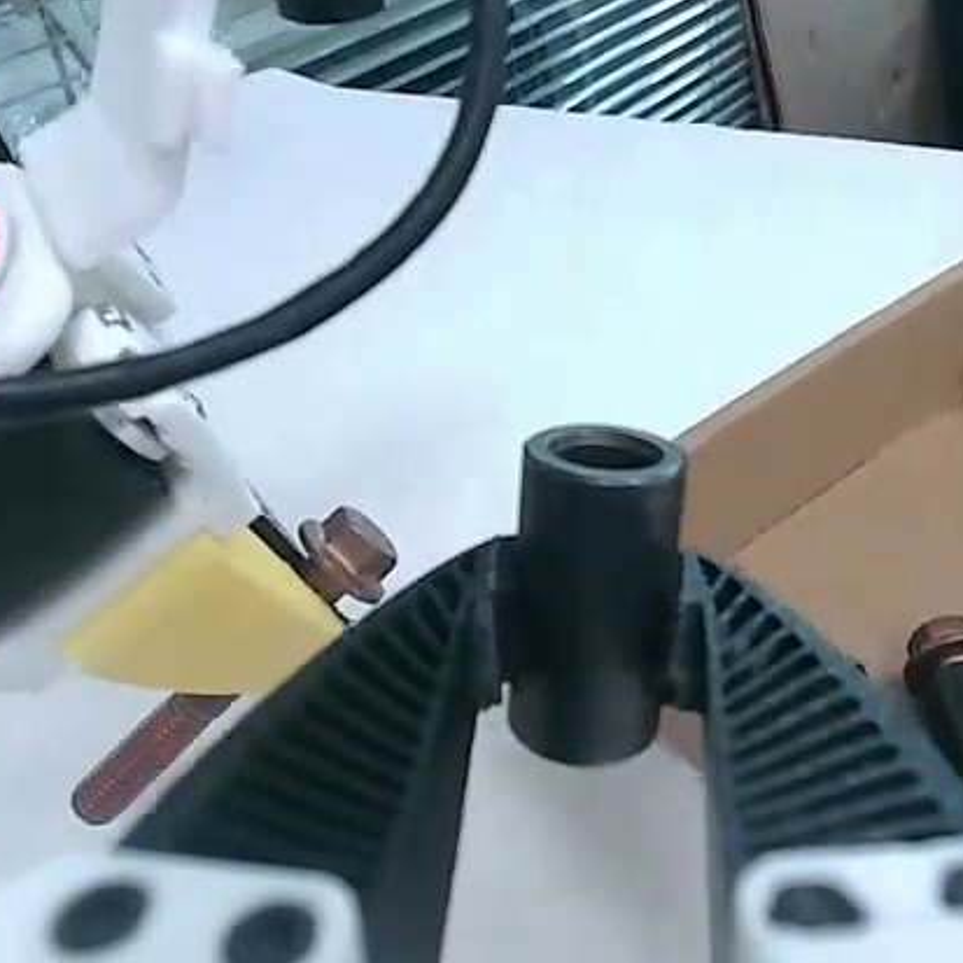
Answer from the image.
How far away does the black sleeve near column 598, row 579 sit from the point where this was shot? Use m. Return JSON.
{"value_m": 0.118}
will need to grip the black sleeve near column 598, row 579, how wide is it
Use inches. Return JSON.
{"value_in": 0.8}
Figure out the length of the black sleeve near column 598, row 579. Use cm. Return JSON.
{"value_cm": 4.1}
